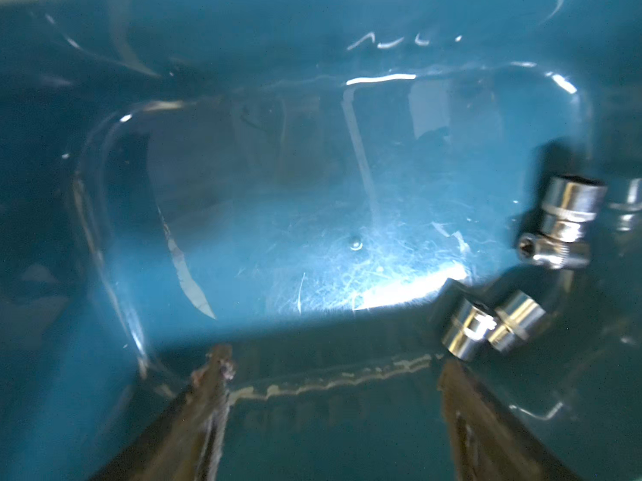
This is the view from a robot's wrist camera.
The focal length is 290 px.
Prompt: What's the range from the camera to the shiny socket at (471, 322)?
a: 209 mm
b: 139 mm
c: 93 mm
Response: b: 139 mm

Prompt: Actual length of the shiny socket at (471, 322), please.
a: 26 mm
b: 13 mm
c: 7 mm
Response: a: 26 mm

